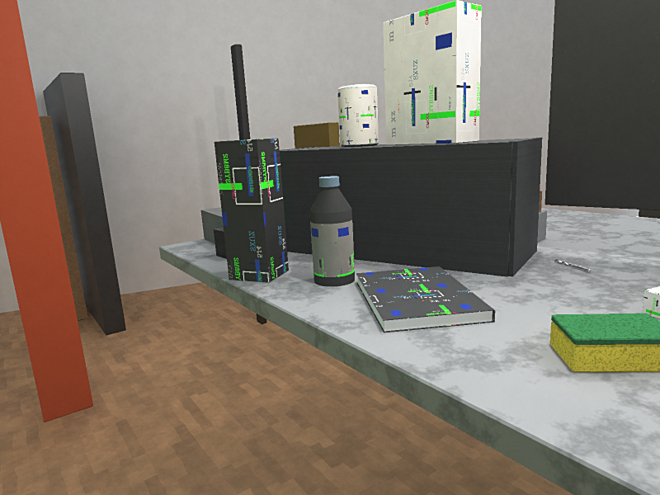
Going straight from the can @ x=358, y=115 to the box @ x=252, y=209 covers 28.3 cm.
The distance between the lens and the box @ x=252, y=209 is 72.4 cm.
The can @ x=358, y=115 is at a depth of 86.0 cm.
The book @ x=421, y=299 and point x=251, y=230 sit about 29.3 cm from each other.
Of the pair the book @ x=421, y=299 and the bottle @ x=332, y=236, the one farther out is the bottle.
